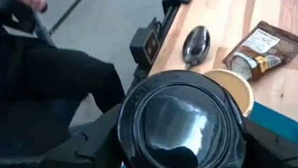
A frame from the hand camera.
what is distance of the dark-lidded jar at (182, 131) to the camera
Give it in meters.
0.075 m
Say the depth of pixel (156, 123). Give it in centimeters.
7.7 cm
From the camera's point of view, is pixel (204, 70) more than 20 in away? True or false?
false
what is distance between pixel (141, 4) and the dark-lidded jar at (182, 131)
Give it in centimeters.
194.3 cm
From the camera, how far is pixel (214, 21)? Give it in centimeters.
40.4 cm
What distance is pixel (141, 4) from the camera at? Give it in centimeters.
188.5 cm
